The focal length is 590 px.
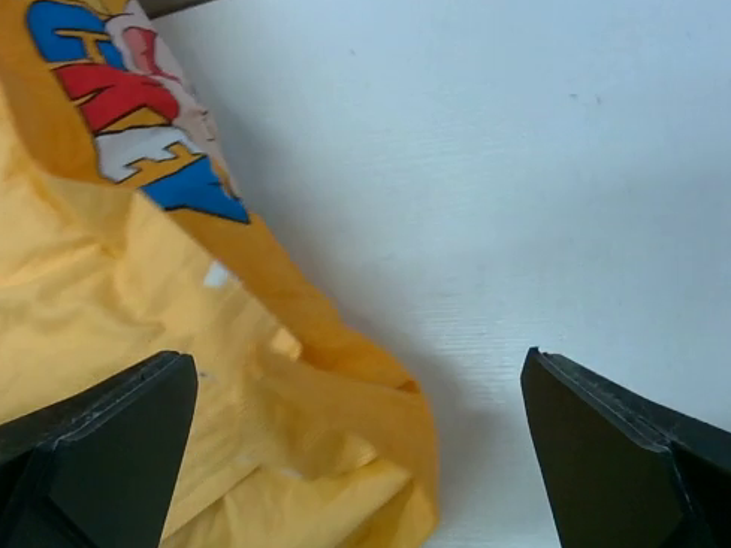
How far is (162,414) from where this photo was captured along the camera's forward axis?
0.128 metres

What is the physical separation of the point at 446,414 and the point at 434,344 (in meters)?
0.048

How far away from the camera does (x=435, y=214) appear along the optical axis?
430 millimetres

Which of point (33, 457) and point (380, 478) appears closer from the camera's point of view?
point (33, 457)

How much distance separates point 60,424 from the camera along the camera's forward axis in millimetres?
92

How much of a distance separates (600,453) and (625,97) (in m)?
0.356

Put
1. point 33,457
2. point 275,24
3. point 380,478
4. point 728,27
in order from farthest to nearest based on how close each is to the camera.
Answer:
point 275,24, point 728,27, point 380,478, point 33,457

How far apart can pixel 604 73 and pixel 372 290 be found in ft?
0.725

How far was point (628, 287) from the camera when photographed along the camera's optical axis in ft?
1.221

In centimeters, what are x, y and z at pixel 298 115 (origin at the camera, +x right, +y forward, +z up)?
(-5.6, 49.5, 13.3)

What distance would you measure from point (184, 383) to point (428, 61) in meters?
0.379

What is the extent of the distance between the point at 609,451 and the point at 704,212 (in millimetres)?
322

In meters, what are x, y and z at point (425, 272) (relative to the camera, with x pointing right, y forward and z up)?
(0.043, 0.424, 0.001)

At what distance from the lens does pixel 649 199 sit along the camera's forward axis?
1.243 ft

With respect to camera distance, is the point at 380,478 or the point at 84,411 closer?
the point at 84,411

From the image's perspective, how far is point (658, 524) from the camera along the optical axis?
8.4 centimetres

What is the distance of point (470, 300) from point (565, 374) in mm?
286

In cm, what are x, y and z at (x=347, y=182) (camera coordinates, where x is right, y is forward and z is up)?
(-1.4, 46.3, 7.1)

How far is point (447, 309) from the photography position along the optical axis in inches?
16.21

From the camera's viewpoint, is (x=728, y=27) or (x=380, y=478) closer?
(x=380, y=478)

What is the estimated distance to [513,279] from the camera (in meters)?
0.399

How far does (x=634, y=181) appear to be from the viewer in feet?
1.262

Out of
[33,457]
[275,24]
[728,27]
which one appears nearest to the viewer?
[33,457]
